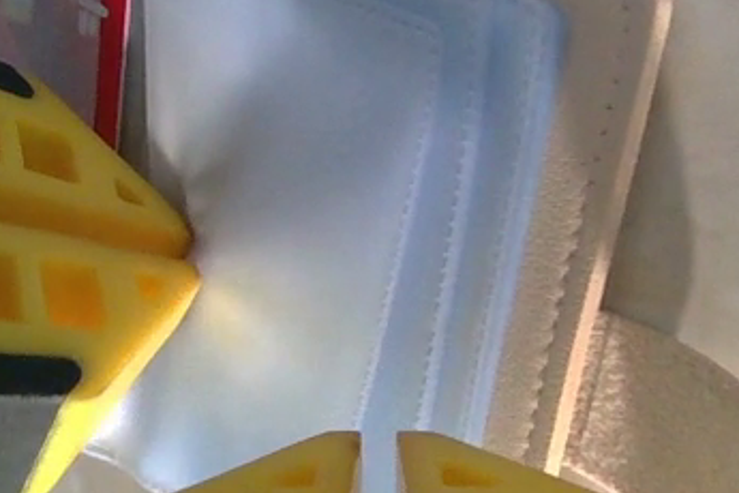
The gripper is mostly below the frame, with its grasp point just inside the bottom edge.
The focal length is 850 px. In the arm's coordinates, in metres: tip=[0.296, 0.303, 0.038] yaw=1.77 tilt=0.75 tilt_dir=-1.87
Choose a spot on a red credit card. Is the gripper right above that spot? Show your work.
Red credit card: pixel (39, 5)
Where the gripper would land: (481, 411)
Offset right in the image ≈ -0.103 m
Offset up in the image ≈ 0.055 m
Image right, in the arm's axes = (cos(yaw), sin(yaw)) = (cos(1.77), sin(1.77)) = (-0.198, 0.980)
Image up, in the arm's axes = (-sin(yaw), cos(yaw)) = (-0.980, -0.198)
Move = offset right · image right + offset up · image up = -0.103 · (-0.198, 0.980) + 0.055 · (-0.980, -0.198) = (-0.034, -0.112) m
New position = tip + move = (0.296, 0.303) + (-0.034, -0.112) = (0.262, 0.191) m
Distance to move = √((-0.034)² + (-0.112)²) = 0.117 m
Lined up (within 0.02 m)? 0.117 ≥ 0.02, so no
